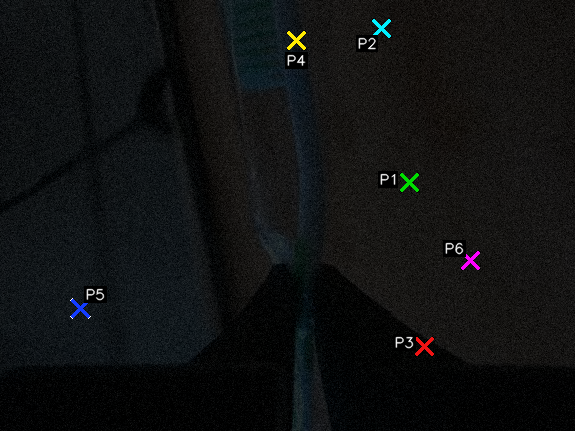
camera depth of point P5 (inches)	80.1
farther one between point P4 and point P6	point P6
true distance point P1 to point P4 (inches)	10.4
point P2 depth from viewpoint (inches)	14.2
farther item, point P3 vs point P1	point P1
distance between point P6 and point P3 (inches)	11.0
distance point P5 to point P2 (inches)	85.2
